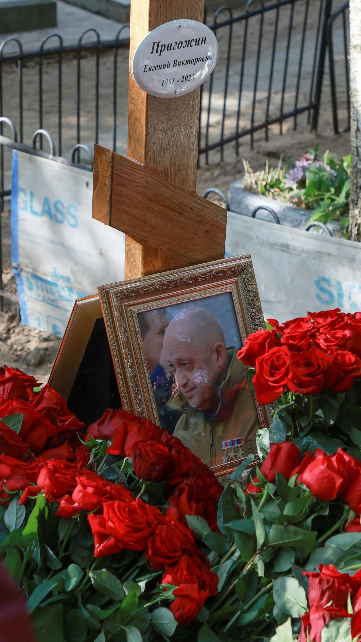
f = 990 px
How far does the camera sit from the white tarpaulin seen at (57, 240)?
~116 in
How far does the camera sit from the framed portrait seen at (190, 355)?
~71 in
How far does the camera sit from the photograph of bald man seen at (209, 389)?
~72 in
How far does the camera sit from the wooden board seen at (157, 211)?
~70 in
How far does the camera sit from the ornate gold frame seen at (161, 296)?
~71 in
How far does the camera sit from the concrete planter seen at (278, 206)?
~141 in
